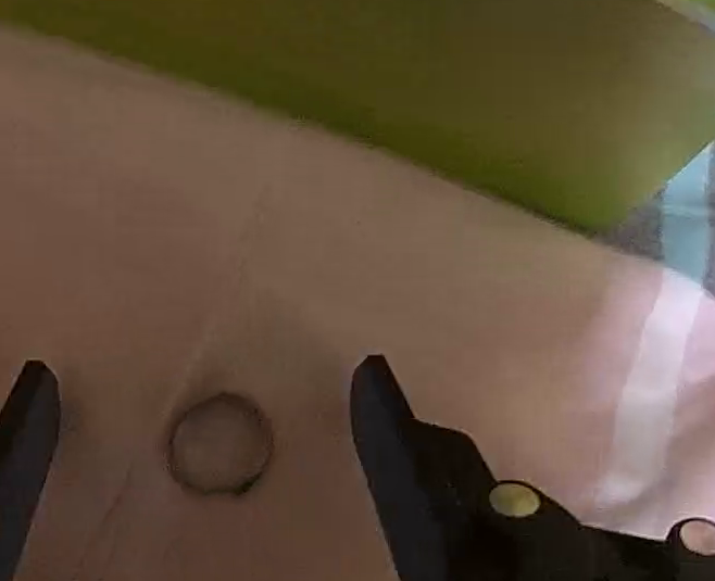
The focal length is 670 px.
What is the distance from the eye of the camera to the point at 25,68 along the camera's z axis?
0.464ft

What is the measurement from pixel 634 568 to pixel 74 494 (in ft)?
0.323

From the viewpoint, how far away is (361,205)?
14.7 centimetres

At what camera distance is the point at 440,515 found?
0.084 metres

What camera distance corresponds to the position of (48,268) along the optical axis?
0.129 meters

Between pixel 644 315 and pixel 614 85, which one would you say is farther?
pixel 644 315

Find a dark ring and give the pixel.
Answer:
(220, 442)

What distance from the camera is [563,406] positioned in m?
0.143

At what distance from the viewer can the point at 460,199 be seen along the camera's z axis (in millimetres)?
153

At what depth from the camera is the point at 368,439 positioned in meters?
0.114

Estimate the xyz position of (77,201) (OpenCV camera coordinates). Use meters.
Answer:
(-0.060, -0.019, 0.134)

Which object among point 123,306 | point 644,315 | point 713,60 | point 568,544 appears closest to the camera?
point 568,544

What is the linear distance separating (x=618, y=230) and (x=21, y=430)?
0.139 meters

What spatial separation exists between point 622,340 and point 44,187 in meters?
0.137

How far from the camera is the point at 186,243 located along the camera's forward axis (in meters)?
0.137

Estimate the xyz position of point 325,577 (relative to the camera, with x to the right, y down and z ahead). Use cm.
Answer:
(-0.4, 5.6, 12.2)

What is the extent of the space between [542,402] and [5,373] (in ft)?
0.370

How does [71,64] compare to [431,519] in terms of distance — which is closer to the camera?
[431,519]
